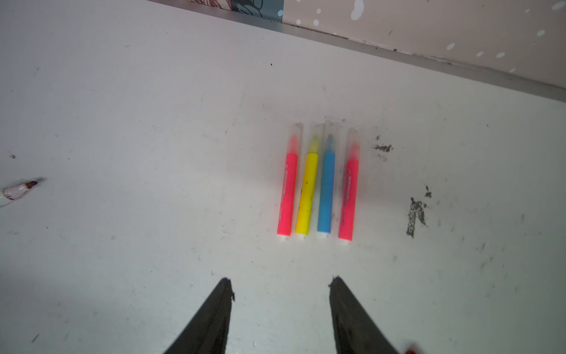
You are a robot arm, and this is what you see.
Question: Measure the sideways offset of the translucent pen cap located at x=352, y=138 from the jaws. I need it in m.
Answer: 0.099 right

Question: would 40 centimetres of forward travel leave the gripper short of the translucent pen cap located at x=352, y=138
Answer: No

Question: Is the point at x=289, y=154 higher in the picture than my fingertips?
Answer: Yes

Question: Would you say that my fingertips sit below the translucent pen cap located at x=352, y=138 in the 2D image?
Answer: Yes

